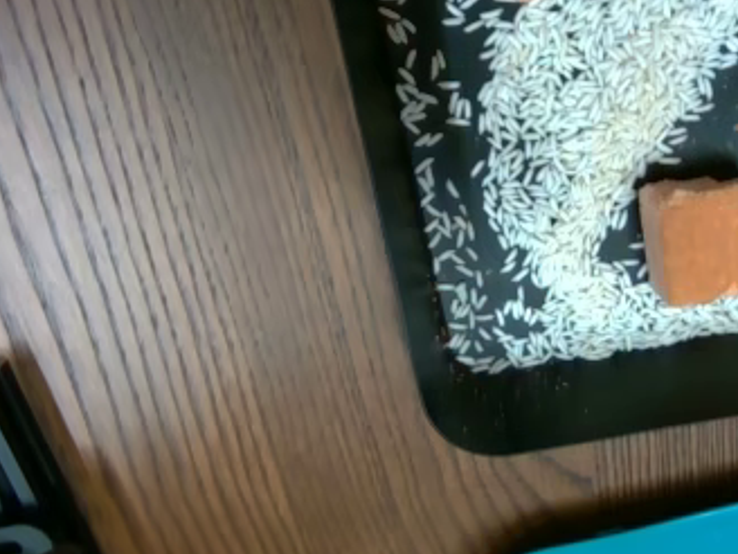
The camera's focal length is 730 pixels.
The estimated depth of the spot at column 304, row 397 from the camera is two hundred seventy-two millimetres.
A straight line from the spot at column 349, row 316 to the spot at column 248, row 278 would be thirty-seven millimetres long.
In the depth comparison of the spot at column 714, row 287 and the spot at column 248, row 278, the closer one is the spot at column 714, row 287.
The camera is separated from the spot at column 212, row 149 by two hundred forty-three millimetres.
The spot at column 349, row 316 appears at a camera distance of two hundred sixty millimetres.
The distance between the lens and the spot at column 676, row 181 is two hundred twenty-three millimetres.
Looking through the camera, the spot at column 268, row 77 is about two hundred thirty-four millimetres away.
